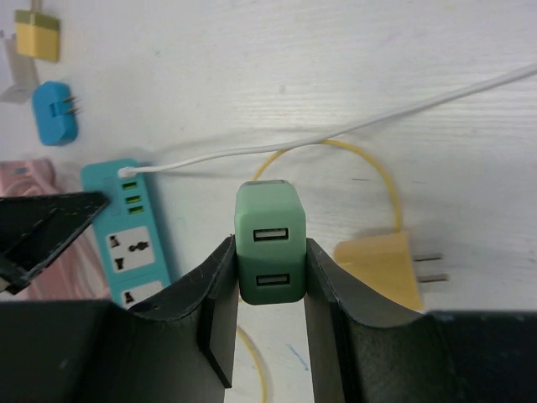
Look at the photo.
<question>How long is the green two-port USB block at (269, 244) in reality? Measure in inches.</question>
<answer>Around 2.1 in</answer>
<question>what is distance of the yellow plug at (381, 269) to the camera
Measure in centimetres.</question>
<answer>Around 18.0 cm</answer>
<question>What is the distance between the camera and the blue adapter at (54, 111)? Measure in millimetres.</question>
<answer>Around 358 mm</answer>
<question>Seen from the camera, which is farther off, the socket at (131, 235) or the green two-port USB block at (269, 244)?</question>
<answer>The socket</answer>
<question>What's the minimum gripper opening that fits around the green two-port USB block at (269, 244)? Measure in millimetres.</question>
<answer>Around 26 mm</answer>
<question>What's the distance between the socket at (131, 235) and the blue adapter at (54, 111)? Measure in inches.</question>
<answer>Around 7.6 in</answer>
